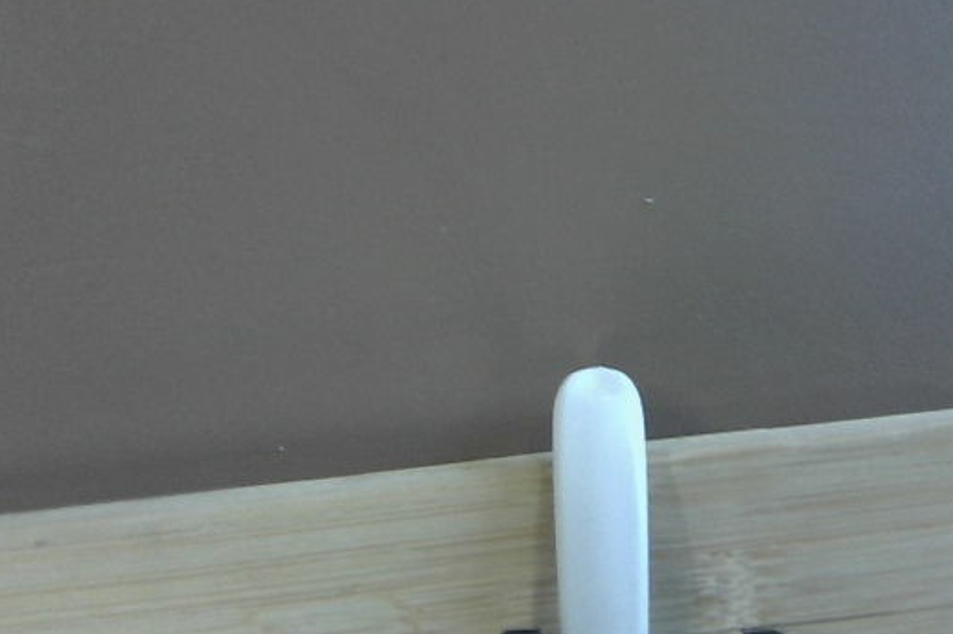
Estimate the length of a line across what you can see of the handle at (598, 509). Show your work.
Real size ~ 1.7 cm
Opposite edges: (554, 509), (648, 509)
Apparent size = 648 - 554 = 94 px
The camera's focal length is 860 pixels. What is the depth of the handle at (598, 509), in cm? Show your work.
Depth = focal length * real size / apparent size = 860 * 1.7 / 94 = 15.6 cm
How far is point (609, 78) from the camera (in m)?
0.190
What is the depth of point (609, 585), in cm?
14.8
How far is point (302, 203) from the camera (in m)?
0.184
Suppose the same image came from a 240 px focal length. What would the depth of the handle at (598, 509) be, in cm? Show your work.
Depth = focal length * real size / apparent size = 240 * 1.7 / 94 = 4.3 cm
